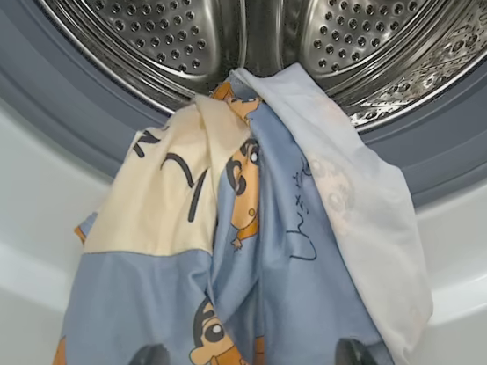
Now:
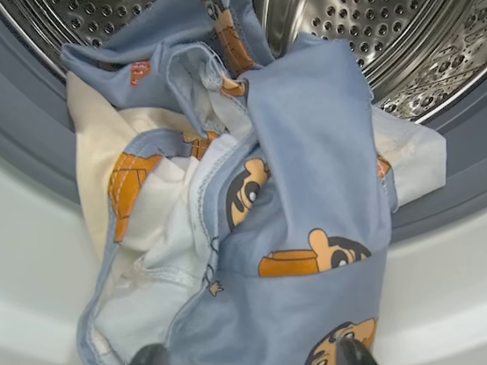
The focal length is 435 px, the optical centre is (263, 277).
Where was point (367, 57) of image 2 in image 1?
[383, 36]
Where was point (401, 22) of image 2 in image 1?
[417, 1]
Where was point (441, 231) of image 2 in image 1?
[440, 203]
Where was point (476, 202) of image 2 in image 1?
[473, 176]
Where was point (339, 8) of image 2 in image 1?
out of view
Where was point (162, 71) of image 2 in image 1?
moved
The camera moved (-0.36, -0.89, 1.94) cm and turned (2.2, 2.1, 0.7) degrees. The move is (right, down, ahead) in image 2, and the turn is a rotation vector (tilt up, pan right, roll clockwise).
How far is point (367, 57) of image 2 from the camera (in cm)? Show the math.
Match in image 1: (383, 36)
Lens distortion: small
Corrected for the turn = (383, 36) rotated by (-2.2, -2.1, -0.7) degrees = (361, 58)
Parallax in x = 361 - 367 = -6 px, too small to triangulate
Depth by eye ≈ 46.1 cm
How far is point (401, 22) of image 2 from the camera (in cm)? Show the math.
Match in image 1: (417, 1)
Lens distortion: too large to triangulate
Depth by eye ≈ 44.8 cm
